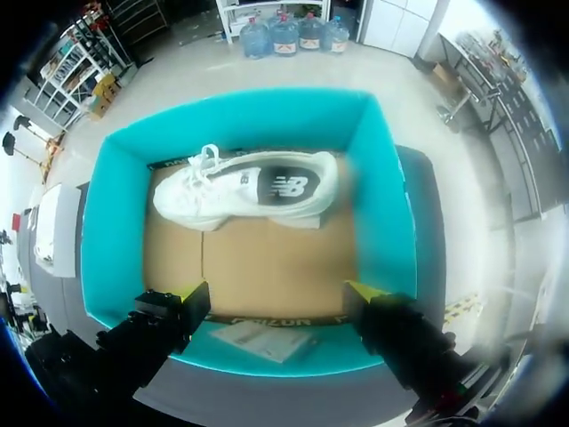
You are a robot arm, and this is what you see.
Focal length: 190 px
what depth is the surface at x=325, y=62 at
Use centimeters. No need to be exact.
137
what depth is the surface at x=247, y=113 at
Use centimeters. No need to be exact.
21
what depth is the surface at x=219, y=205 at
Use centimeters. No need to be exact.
22
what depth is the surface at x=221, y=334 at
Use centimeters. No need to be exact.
19
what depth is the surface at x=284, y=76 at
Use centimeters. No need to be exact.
134
